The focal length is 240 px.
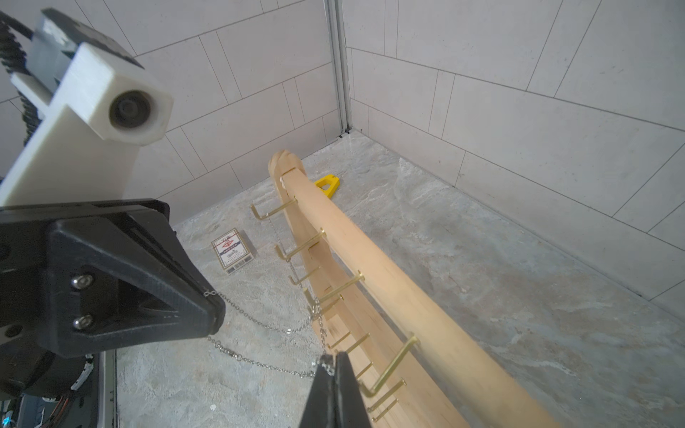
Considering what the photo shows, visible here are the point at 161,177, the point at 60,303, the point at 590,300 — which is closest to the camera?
the point at 60,303

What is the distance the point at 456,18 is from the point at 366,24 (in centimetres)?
23.2

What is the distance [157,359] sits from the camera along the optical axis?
0.407 m

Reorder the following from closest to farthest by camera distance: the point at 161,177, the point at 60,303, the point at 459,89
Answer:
the point at 60,303 < the point at 459,89 < the point at 161,177

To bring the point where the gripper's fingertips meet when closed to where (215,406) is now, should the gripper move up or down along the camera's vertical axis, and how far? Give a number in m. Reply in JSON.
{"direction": "down", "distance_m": 0.193}

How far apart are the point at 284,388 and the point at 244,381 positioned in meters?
0.065

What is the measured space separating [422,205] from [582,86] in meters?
0.275

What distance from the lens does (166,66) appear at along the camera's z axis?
50.5 cm

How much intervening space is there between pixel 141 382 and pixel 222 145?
50.7 cm

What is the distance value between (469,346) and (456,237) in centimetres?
39.9

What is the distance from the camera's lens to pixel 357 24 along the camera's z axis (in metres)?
0.572

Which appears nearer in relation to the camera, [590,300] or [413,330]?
[413,330]

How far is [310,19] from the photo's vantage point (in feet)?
1.955

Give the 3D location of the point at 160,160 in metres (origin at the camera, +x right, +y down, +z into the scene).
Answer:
(-0.419, -0.151, 0.586)

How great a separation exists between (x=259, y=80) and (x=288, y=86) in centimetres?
8.0

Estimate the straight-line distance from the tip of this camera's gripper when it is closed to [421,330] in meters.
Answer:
0.042

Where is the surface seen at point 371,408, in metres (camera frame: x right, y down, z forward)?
(0.038, 0.158, 0.224)

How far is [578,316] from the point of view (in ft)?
1.129

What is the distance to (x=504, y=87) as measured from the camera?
0.385m

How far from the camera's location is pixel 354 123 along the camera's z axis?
77.7 centimetres

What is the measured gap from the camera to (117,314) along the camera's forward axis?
0.462ft

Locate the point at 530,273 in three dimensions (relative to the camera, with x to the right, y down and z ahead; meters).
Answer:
(0.325, 0.071, 0.392)

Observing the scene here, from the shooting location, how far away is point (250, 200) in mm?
626

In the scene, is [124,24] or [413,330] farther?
[124,24]

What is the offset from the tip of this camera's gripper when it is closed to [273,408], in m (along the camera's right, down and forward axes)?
(-0.081, 0.186, 0.240)

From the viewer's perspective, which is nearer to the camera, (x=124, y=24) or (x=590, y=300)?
(x=590, y=300)

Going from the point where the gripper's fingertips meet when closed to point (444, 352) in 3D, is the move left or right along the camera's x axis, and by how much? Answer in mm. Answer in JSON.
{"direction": "right", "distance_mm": 48}
